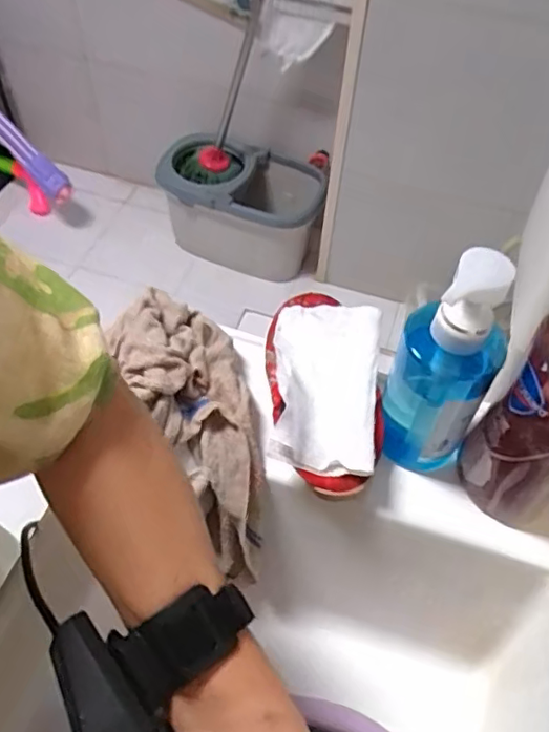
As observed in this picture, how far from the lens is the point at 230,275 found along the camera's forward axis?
5.761 ft

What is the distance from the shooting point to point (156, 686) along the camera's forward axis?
302 mm

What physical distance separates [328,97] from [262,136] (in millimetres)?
263

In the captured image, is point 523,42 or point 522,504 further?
point 523,42

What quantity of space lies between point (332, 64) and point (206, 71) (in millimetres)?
388

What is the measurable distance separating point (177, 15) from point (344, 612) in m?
1.462

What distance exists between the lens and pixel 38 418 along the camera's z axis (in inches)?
11.61

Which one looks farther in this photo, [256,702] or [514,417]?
[514,417]

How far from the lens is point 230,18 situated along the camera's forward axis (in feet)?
4.624

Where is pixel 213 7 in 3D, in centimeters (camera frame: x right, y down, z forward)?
(-14.1, -82.9, 142.2)

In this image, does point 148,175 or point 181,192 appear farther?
point 148,175

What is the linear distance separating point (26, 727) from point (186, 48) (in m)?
1.503

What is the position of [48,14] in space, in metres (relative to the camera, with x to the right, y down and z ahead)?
(-0.587, -0.915, 1.603)

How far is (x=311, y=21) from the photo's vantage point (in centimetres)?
125.9

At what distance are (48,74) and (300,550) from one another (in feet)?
5.449

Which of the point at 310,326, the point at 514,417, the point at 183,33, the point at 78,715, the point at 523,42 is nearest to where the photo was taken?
the point at 78,715

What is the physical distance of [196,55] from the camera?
1.532 metres

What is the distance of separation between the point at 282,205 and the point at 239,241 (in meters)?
0.208

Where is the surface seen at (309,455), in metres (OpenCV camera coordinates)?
(0.026, 0.066, 0.458)

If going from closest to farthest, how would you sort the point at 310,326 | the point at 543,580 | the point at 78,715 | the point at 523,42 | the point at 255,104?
the point at 78,715 < the point at 543,580 < the point at 310,326 < the point at 523,42 < the point at 255,104

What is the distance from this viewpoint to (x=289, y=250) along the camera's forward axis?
4.996 ft

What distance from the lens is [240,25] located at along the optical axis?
140.8cm

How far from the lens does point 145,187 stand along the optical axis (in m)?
1.825
